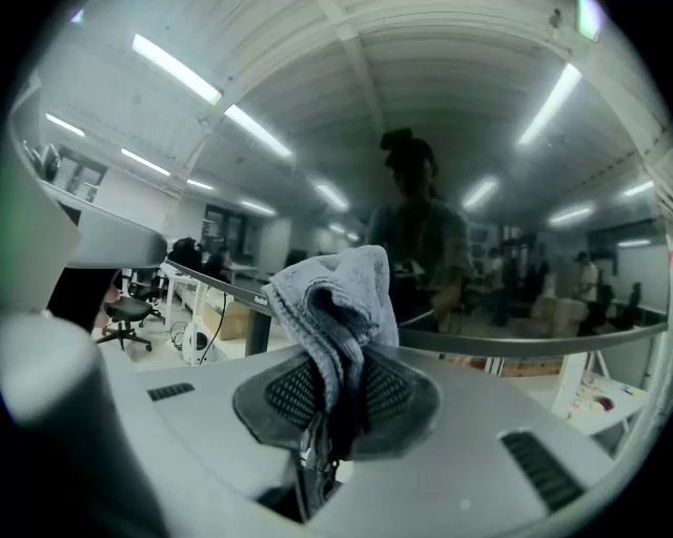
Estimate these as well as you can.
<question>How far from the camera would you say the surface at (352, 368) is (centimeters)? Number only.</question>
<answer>8.2</answer>
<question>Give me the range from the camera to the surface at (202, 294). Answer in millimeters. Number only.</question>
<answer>957</answer>
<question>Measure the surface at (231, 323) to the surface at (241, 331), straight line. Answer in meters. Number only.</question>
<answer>0.079</answer>
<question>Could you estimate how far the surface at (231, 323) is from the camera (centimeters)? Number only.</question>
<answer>77.6</answer>
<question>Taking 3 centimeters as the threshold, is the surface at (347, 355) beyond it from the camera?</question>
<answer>Yes</answer>
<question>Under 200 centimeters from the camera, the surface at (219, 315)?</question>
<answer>Yes</answer>
